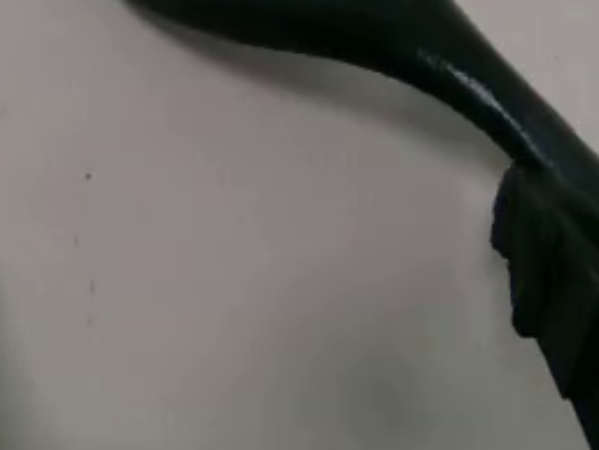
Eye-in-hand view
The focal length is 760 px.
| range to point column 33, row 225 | 5.4 inches |
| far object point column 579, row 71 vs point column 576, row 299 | Point column 579, row 71 |
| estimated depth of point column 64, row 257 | 5.4 inches |
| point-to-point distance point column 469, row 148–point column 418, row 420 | 2.1 inches |
